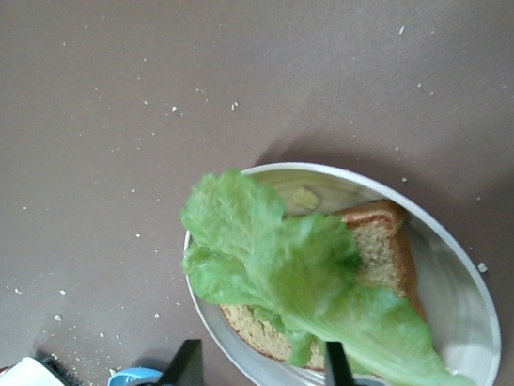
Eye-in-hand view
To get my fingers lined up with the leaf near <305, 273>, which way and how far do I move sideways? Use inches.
Right 0.7 inches

